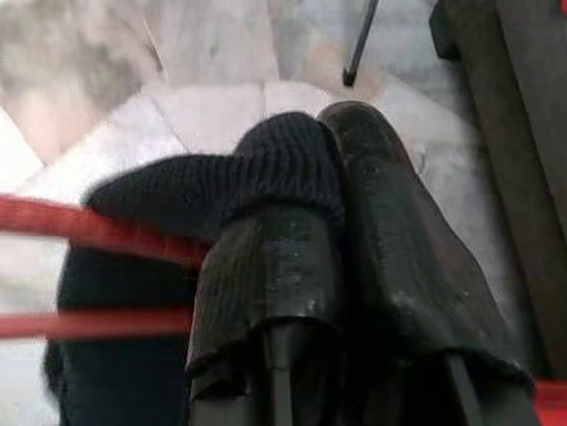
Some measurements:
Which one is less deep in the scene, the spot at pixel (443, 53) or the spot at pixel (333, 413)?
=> Looks like the spot at pixel (333, 413).
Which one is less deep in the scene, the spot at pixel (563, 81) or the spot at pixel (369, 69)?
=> Looks like the spot at pixel (563, 81).
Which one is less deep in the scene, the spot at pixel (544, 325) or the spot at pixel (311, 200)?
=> Looks like the spot at pixel (311, 200).
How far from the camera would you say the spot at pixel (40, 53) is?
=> I'd say 36.0 inches.
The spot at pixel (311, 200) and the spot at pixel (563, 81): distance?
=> About 34.7 inches.
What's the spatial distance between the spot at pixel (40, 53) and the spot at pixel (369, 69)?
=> About 26.3 inches, straight-line.
